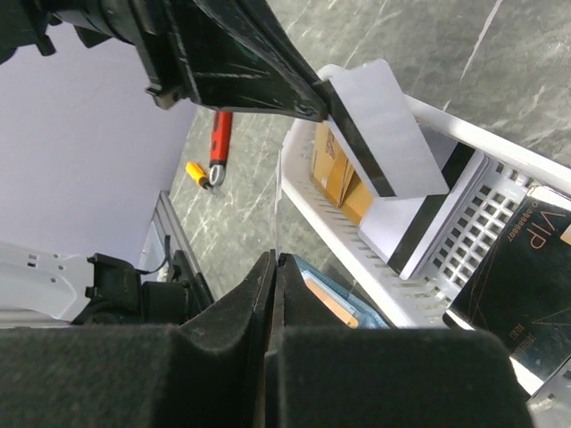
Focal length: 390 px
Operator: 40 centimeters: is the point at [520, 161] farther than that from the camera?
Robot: no
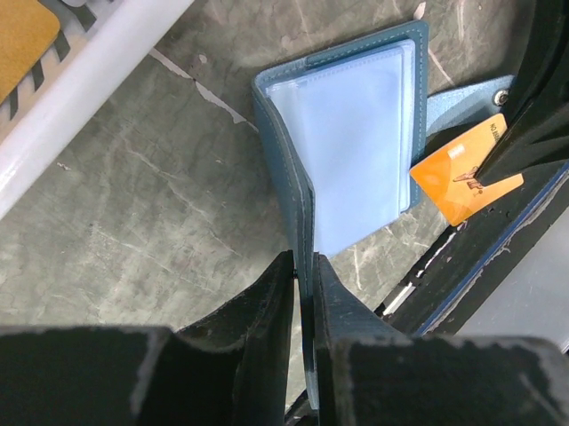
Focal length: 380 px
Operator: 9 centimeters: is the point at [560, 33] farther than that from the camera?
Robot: yes
